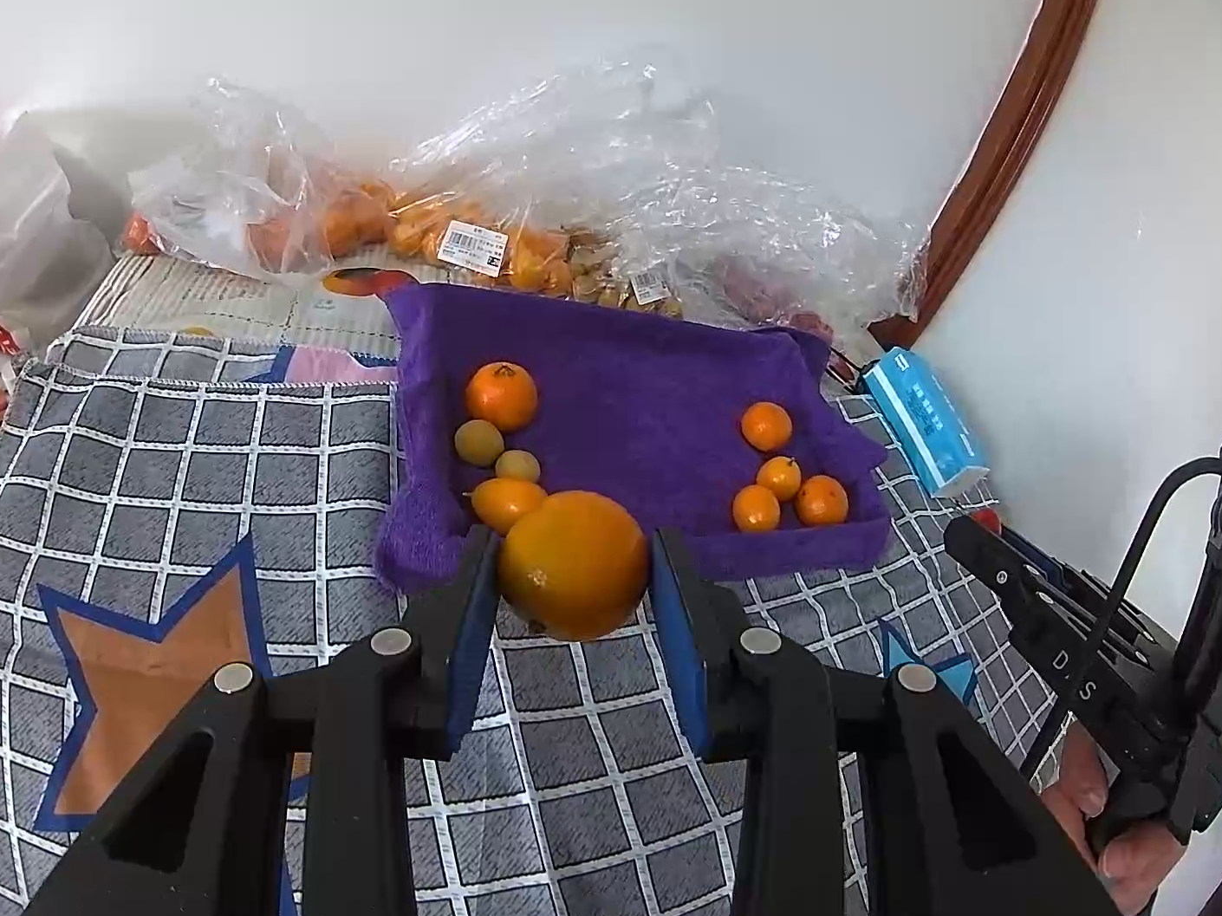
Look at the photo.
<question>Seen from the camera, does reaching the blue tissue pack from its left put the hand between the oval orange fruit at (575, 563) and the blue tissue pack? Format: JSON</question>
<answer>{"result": "yes"}</answer>
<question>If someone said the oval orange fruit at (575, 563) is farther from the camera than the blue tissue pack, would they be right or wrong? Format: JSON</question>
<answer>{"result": "wrong"}</answer>
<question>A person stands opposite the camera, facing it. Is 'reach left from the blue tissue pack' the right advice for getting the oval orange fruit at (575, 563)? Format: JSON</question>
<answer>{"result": "no"}</answer>
